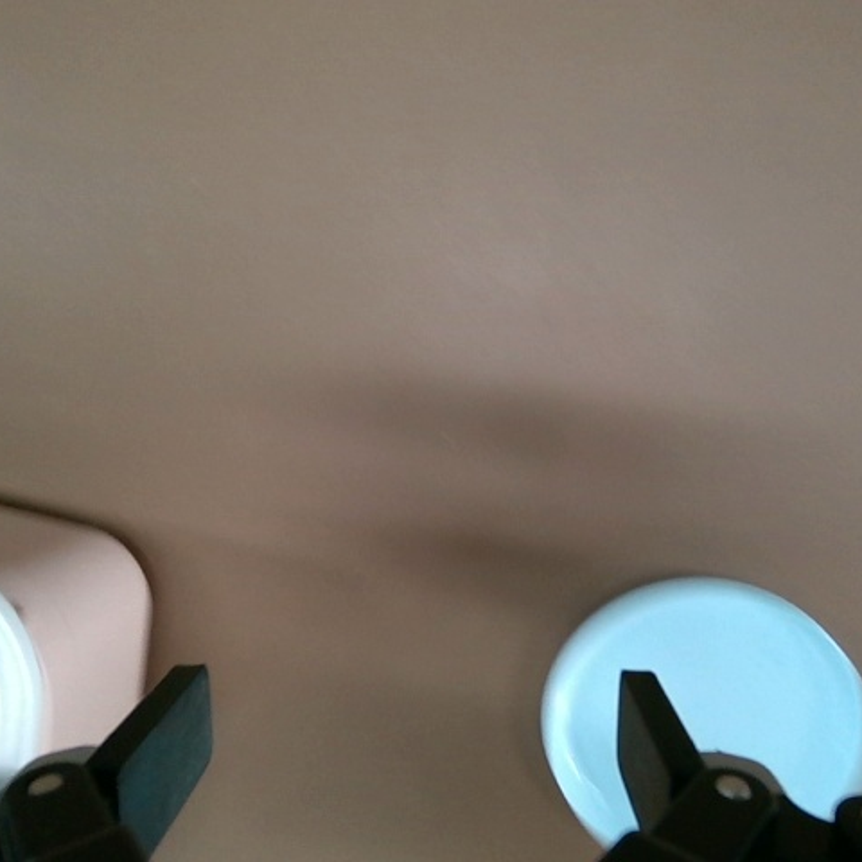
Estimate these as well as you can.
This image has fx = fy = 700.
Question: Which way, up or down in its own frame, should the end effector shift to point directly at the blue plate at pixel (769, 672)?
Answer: Move down.

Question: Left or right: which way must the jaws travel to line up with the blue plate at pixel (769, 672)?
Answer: My answer: right.

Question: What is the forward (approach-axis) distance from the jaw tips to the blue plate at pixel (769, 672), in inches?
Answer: About 9.0 in along the axis.

